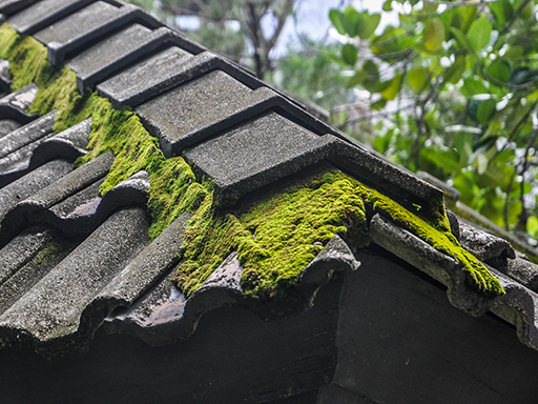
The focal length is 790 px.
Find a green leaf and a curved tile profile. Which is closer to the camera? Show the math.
Green leaf: pixel (479, 33), depth ≈ 183.4 cm
Curved tile profile: pixel (220, 293), depth ≈ 87.7 cm
Comparison: 87.7 < 183.4
Answer: curved tile profile
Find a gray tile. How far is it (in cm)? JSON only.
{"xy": [256, 155], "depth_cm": 104.9}
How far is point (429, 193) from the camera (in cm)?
100.3
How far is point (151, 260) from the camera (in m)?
0.984
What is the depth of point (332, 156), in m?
1.027
